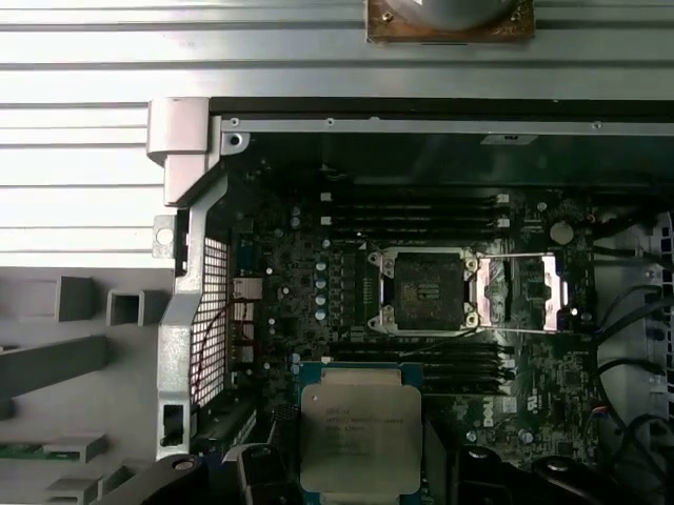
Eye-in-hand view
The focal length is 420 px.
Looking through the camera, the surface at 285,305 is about 35.7 cm away.
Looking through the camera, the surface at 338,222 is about 35.8 cm away.
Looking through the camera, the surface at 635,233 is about 37.3 cm away.
